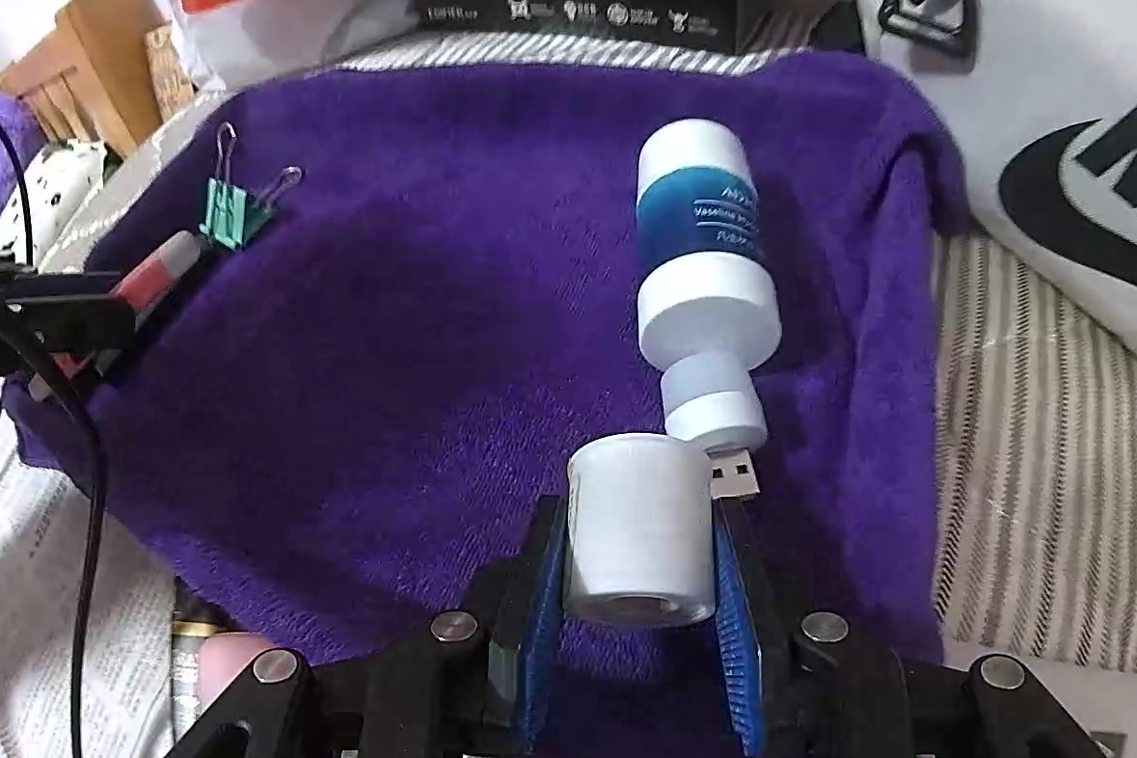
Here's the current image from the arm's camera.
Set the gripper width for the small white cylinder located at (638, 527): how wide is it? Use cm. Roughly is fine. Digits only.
3

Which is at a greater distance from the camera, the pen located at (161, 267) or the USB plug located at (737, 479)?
pen

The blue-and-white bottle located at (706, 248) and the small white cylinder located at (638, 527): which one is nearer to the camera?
small white cylinder

